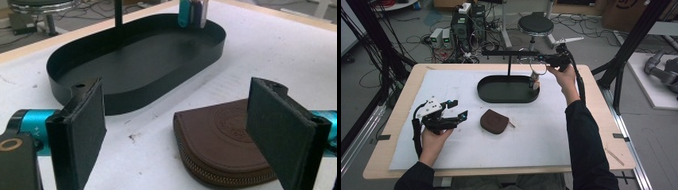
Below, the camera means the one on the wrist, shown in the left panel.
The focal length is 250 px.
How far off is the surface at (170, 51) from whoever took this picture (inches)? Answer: 15.8 inches
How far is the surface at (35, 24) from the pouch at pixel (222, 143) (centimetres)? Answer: 214.3 centimetres
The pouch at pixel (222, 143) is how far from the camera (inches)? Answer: 8.4 inches
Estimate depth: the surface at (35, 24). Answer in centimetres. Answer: 192.3 centimetres
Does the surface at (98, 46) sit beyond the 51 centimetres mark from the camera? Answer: no
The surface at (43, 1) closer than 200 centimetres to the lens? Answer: yes
